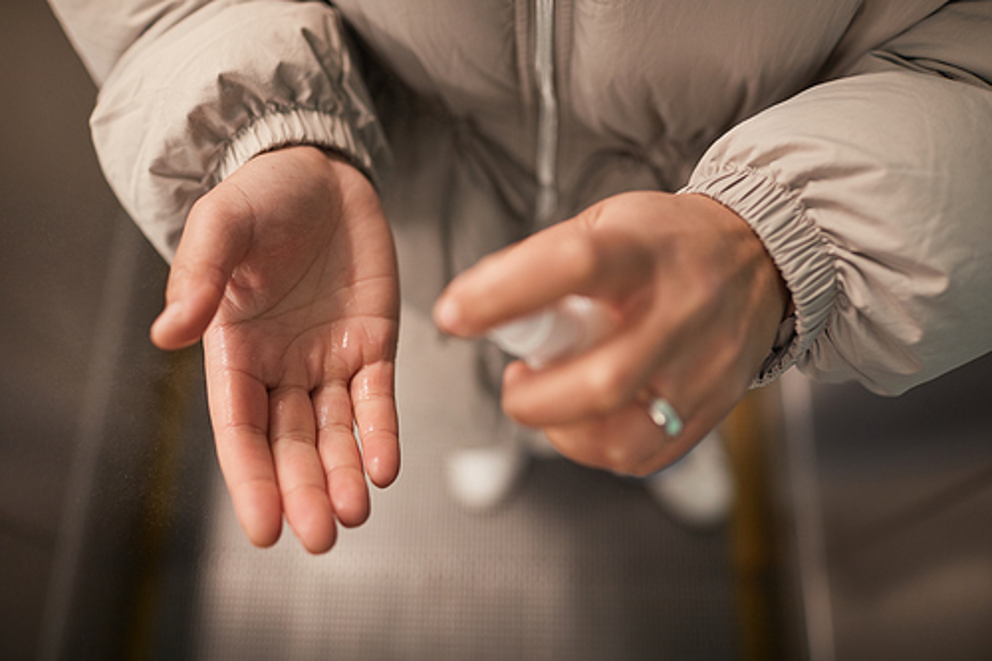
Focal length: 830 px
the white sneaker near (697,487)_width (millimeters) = 88
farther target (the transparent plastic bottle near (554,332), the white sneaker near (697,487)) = white sneaker
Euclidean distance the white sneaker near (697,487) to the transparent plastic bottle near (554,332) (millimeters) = 557
